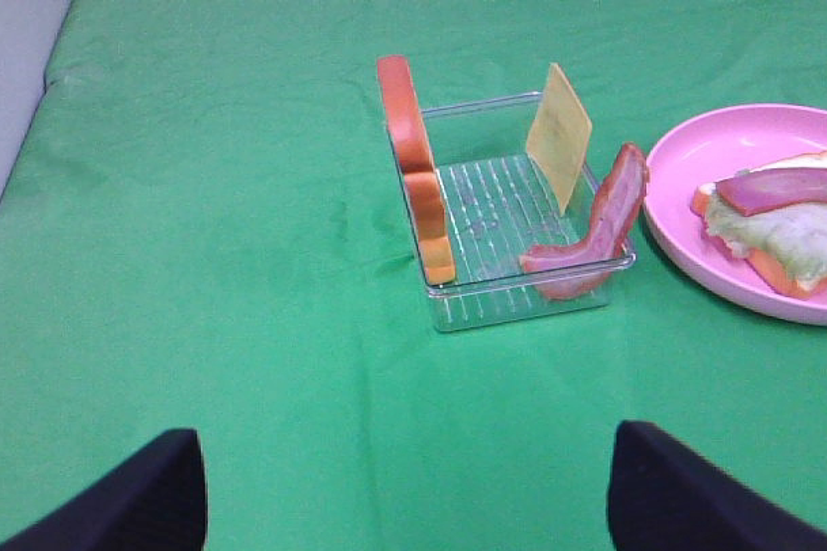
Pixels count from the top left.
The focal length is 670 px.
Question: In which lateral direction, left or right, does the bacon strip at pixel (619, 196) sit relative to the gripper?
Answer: That's right.

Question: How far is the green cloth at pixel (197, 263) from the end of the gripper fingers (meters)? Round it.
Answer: Around 0.42 m to the green cloth at pixel (197, 263).

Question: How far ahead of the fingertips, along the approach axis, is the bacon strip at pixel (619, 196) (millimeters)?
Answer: Around 316 mm to go.

